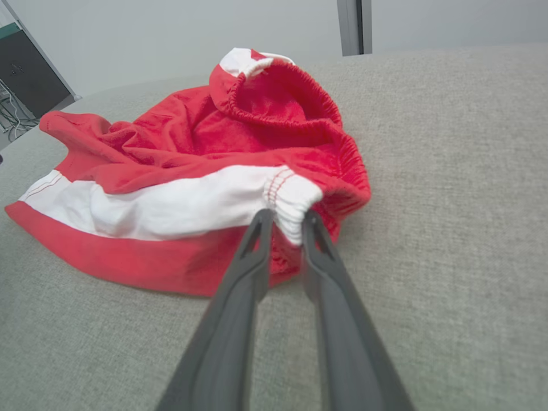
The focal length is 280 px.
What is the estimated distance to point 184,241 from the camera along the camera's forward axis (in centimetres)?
12.9

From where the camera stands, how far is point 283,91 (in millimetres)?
187

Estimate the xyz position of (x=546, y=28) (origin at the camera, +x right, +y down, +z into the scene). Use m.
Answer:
(0.459, -0.300, 0.420)

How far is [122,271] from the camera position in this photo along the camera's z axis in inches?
6.18

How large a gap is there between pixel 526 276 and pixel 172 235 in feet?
0.497

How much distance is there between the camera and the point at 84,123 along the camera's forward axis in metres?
0.228

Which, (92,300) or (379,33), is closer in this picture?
(92,300)

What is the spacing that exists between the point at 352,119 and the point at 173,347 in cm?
18.8

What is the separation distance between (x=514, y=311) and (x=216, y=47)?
2.504 feet

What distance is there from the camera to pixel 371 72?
10.60 inches

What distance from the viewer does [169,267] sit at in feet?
0.447

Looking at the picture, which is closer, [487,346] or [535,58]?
[487,346]

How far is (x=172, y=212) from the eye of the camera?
0.415ft

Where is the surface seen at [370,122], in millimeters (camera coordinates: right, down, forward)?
(71, -62, 202)

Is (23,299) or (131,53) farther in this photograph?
(131,53)

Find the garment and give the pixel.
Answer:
[183,148]

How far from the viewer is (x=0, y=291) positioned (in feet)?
0.648

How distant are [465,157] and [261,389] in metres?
0.160
